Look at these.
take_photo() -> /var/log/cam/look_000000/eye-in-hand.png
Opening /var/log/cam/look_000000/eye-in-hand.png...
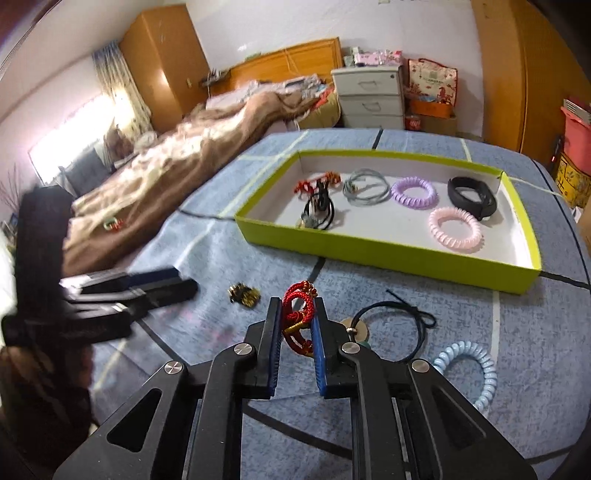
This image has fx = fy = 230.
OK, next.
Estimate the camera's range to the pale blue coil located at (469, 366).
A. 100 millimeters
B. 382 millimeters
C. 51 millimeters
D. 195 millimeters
A.
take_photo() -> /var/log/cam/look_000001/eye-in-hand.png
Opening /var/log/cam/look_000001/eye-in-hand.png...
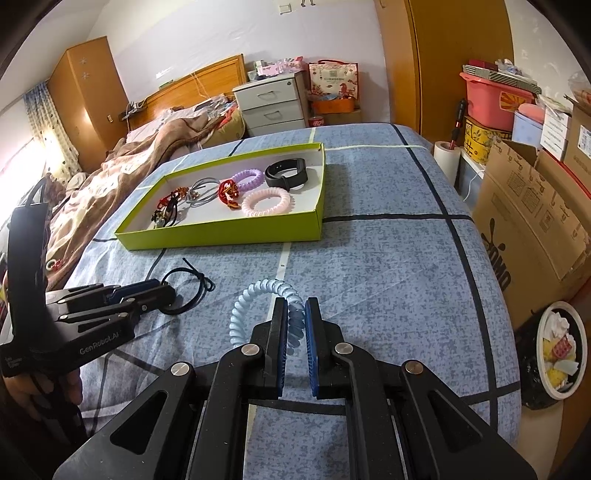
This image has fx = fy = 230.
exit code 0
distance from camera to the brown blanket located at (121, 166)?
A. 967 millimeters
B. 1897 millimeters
A.
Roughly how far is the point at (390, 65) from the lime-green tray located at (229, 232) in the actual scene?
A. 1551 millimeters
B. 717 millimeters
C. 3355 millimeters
A.
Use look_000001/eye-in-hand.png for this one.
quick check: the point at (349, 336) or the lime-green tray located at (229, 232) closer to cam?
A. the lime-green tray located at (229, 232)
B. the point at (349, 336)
B.
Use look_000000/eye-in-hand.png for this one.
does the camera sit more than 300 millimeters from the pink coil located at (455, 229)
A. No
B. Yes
A.
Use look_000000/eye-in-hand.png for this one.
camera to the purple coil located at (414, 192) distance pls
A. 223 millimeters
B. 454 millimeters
A.
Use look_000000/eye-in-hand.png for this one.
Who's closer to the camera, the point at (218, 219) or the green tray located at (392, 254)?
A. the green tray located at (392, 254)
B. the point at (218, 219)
A.
